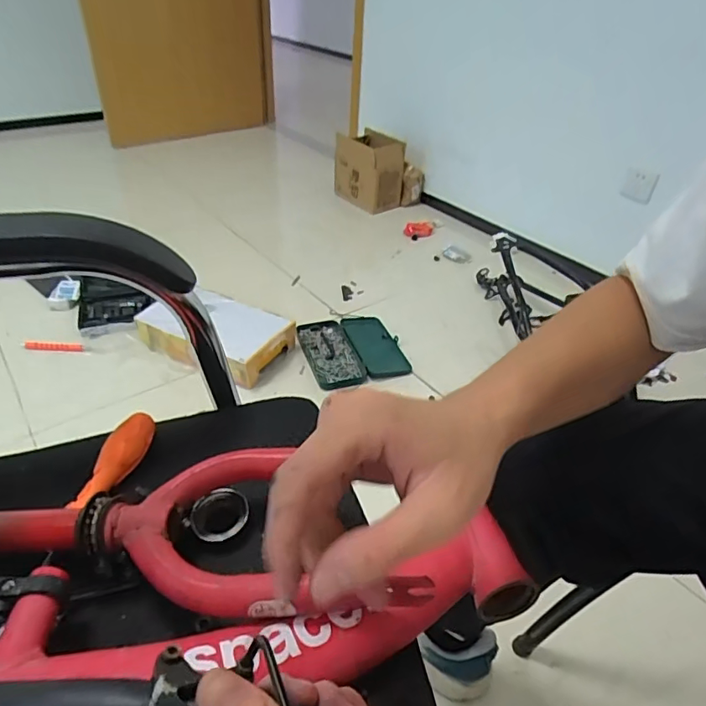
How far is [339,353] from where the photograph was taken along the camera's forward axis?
4.275 ft

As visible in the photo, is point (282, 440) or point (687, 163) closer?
point (282, 440)

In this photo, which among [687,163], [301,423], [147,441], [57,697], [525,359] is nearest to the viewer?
[57,697]

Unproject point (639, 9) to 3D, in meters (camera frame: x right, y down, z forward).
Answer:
(0.649, -0.778, 1.166)

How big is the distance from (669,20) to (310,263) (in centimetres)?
109.3

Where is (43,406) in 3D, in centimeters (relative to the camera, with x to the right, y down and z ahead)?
(-71.6, 12.3, 119.0)

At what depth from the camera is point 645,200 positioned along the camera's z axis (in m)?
1.471

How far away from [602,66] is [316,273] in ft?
3.025

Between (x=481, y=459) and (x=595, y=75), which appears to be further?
(x=595, y=75)

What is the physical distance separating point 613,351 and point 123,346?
1.217 meters

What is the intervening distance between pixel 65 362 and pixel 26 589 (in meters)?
1.059

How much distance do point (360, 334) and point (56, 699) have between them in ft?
3.991

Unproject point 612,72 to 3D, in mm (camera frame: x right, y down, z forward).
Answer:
(643, -695, 1276)

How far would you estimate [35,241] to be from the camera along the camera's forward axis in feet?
1.171

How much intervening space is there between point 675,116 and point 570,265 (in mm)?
460

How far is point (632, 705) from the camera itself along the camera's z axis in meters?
0.731

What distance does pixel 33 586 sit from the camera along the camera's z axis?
31.4cm

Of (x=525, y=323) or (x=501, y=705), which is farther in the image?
(x=525, y=323)

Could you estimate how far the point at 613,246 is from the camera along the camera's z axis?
154.5 centimetres

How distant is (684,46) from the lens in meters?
1.248

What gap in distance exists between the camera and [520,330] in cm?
137.5

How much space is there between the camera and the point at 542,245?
159.5 centimetres

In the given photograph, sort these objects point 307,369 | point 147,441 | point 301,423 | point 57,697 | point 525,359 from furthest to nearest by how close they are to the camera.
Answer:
point 307,369
point 301,423
point 147,441
point 525,359
point 57,697
